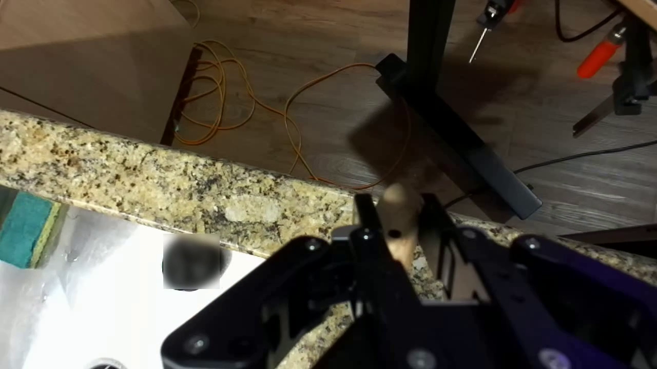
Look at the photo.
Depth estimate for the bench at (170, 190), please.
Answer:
approximately 42.9 cm
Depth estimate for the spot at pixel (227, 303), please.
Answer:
approximately 9.4 cm
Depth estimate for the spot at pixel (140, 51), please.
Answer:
approximately 113.2 cm
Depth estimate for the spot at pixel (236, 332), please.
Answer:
approximately 8.5 cm
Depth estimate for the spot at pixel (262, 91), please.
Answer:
approximately 139.0 cm
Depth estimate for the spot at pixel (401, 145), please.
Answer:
approximately 127.9 cm
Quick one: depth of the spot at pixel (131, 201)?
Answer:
approximately 43.4 cm
